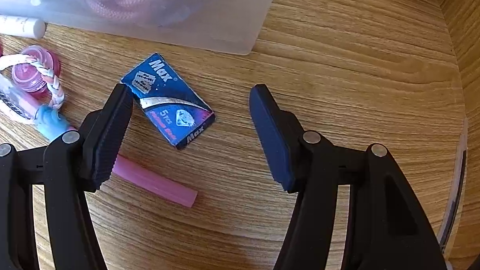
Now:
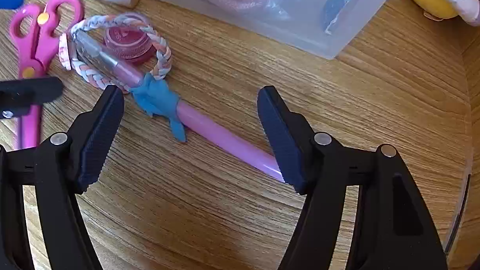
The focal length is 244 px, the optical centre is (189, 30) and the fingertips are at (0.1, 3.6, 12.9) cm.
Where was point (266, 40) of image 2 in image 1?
[164, 46]
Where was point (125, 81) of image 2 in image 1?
[28, 113]
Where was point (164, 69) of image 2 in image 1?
[59, 98]
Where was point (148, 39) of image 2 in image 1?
[39, 72]
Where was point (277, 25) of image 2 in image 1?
[173, 28]
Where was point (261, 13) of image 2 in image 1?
[152, 19]
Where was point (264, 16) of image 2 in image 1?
[157, 21]
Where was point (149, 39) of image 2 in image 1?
[39, 72]
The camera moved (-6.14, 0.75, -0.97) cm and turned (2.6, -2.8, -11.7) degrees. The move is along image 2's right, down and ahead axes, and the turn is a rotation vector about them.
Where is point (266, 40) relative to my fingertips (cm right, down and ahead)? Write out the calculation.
Match in image 1: (164, 46)
Lens distortion: small
Corrected for the turn = (164, 46) rotated by (-2.6, 2.8, 11.7) degrees = (172, 53)
Shift in x = 172 − 266 = -94 px
Pixels from centre = 172 − 189 = -17 px
Depth = (focal length × move right − pixels from centre × move ahead) / shift = (244 × (-6.14) − (-17) × (-0.97)) / (-94) = (-1498.16 − 16.49) / (-94) = -1514.65 / (-94) = 16.1 cm
Right of the camera ≈ 5.3 cm
Down from the camera ≈ 0.7 cm
From the fingertips = (right, down, depth) − fingertips = (5.3, 0.7, 16.1) − (0.1, 3.6, 12.9) = (5.2, -2.9, 3.2) cm
Is that point where the fingertips would close? no
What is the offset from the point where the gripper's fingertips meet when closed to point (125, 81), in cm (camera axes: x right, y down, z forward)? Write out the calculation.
Match in image 1: (28, 113)
Lens distortion: too large to triangulate
Depth by eye ≈ 12.5 cm
Right of the camera ≈ -3.4 cm
Down from the camera ≈ 2.8 cm
From the fingertips = (right, down, depth) − fingertips = (-3.4, 2.8, 12.5) − (0.1, 3.6, 12.9) = (-3.5, -0.8, -0.4) cm
Is that point where the fingertips would close? maybe
